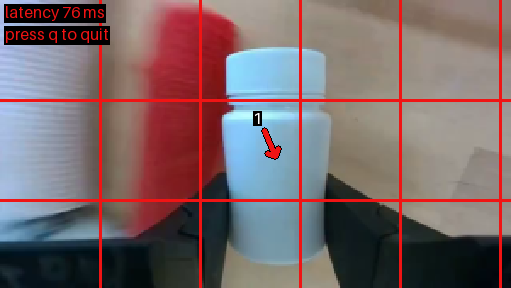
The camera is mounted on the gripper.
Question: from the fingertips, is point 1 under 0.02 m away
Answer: Nope.

